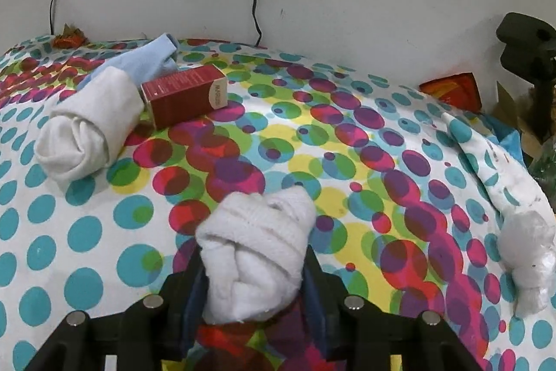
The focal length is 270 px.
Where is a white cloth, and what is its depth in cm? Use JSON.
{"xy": [253, 241], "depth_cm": 9.8}
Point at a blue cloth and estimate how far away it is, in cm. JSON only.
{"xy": [152, 60], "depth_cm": 18.3}
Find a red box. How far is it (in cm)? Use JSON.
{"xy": [183, 95], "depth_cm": 18.0}
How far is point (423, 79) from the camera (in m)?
0.258
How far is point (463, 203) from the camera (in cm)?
15.9
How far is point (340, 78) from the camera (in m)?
0.258
